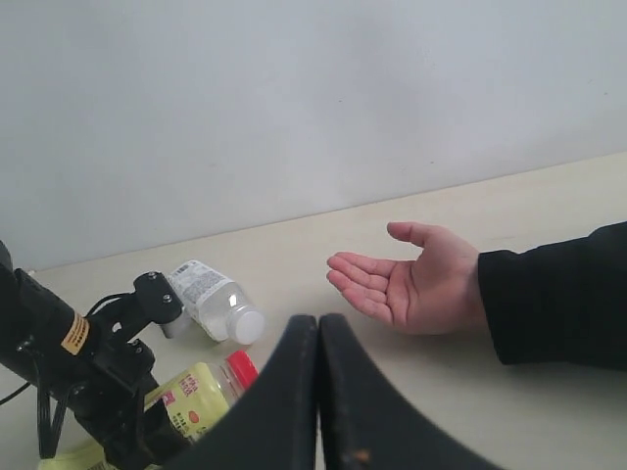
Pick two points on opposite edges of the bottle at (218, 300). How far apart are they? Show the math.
True span ≈ 6.0 cm
Edge pixels: (198, 321), (236, 283)
Span in pixels = √((236 − 198)² + (321 − 283)²) = 54 px
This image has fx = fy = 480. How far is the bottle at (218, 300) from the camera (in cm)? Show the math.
Depth = focal length × true span / span in pixels = 480 × 6.0 / 54 = 53.3 cm
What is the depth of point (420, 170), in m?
0.69
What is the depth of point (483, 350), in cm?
43.4
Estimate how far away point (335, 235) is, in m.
0.69
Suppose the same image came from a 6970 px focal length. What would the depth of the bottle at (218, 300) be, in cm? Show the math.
Depth = focal length × true span / span in pixels = 6970 × 6.0 / 54 = 774.4 cm
